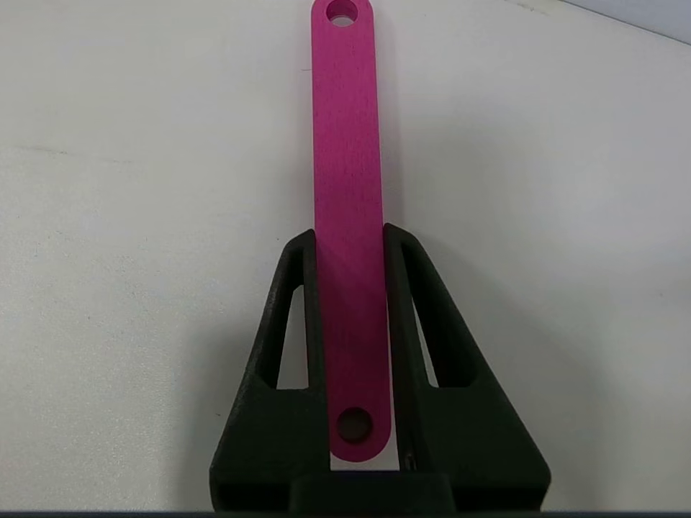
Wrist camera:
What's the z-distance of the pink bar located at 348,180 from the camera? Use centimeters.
12.4

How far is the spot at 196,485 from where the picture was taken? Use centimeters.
11.4

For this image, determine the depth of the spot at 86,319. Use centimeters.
12.0

